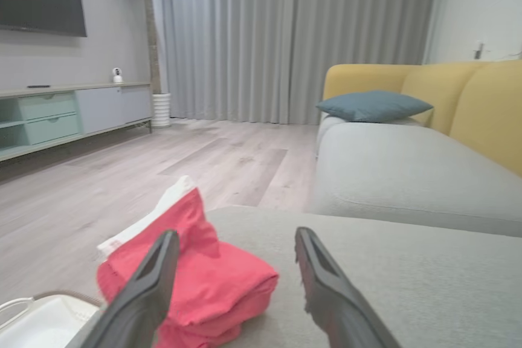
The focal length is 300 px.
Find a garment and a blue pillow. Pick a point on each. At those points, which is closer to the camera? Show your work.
Garment: at (225, 283), depth ≈ 25.7 cm
Blue pillow: at (376, 106), depth ≈ 162.1 cm
Comparison: 25.7 < 162.1
Closer: garment
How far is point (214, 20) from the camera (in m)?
3.522
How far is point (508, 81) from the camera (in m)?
1.023
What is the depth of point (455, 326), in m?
0.277
